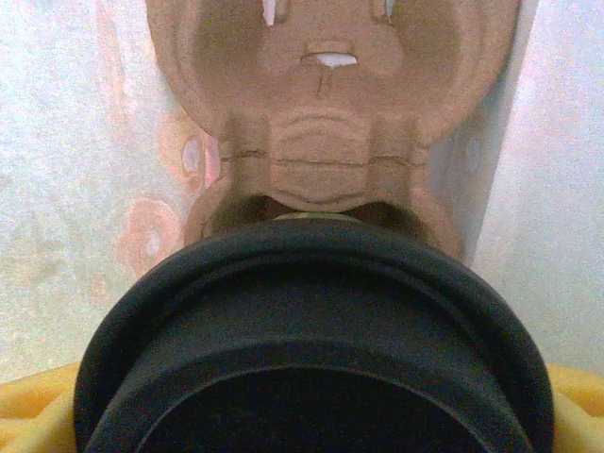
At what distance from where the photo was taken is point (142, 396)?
0.05 meters

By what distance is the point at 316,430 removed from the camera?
2.23 inches

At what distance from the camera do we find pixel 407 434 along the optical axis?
5.6cm

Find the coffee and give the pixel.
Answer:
[311, 321]

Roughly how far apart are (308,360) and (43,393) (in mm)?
57

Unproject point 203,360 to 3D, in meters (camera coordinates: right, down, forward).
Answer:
(-0.014, 0.018, 0.052)

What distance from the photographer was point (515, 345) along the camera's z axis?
65mm

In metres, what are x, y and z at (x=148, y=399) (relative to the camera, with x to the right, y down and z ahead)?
(-0.023, 0.025, 0.054)

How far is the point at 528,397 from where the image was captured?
2.68 inches

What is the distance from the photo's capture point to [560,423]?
6.1cm

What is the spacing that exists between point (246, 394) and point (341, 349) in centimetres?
1.7

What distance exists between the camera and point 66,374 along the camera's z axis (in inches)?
2.99

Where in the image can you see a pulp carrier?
(326, 142)

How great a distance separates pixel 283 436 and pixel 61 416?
0.04 metres

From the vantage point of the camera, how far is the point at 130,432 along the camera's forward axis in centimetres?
5.5

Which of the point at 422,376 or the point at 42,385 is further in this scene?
the point at 42,385

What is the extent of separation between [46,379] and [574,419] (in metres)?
0.10
